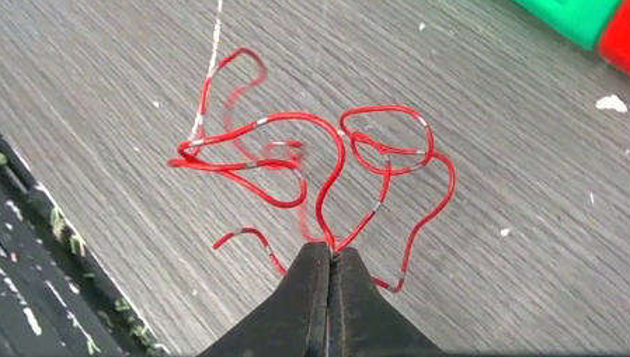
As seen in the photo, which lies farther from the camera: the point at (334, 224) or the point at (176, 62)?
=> the point at (176, 62)
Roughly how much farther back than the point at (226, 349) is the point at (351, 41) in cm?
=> 18.4 cm
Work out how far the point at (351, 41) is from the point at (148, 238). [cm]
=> 12.5 cm
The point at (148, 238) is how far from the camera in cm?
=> 27.1 cm
